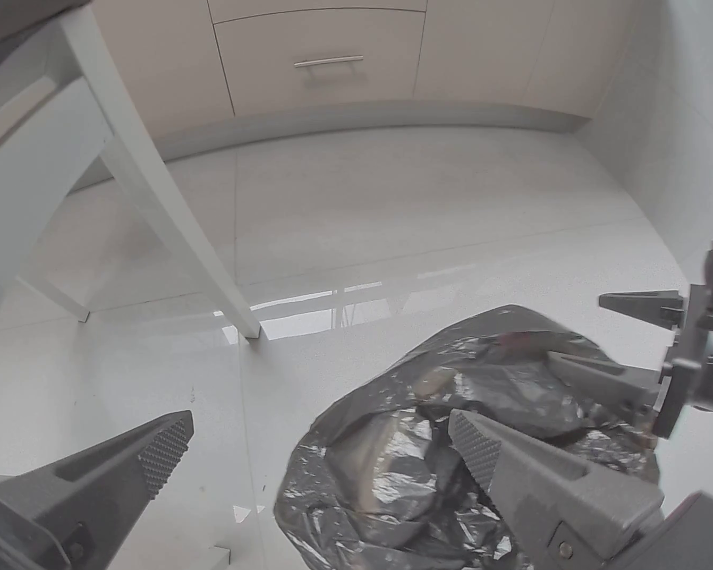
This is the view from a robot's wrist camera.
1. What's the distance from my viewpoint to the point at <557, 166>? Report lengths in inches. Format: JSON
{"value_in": 30.8}
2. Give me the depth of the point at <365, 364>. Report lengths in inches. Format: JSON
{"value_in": 16.2}
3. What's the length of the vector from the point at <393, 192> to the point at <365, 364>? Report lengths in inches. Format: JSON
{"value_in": 15.7}
